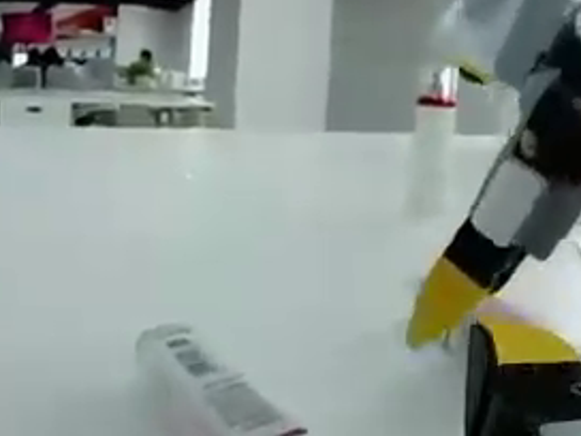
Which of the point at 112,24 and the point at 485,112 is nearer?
the point at 485,112

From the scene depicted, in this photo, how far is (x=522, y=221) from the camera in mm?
159

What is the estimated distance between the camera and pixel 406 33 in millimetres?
3199

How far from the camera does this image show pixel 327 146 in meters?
0.993

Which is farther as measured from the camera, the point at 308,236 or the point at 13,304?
the point at 308,236

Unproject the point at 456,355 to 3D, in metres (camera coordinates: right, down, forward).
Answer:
(0.092, 0.078, 0.230)

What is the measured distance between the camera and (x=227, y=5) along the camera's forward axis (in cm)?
279.3

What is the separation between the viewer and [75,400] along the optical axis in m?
0.165

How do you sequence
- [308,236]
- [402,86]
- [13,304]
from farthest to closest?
[402,86] > [308,236] > [13,304]

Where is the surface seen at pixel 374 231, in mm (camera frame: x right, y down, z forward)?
(81, 15, 431)

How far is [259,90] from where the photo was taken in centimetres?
282.5

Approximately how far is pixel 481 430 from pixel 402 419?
0.104 m

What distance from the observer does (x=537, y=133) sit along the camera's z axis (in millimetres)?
154

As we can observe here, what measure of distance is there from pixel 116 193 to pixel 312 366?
0.342m

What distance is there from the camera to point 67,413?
0.156 m

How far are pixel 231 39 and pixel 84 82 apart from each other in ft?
6.495

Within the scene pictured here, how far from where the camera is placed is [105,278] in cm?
27.9

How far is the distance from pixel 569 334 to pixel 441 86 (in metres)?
0.320

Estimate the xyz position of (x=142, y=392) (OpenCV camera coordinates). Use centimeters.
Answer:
(-6.0, 7.9, 18.0)

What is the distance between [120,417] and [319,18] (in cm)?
305.7

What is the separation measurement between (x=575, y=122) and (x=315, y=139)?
0.937 metres

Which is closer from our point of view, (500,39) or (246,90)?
(500,39)

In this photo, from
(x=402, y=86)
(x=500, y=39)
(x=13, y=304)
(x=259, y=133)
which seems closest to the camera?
(x=500, y=39)
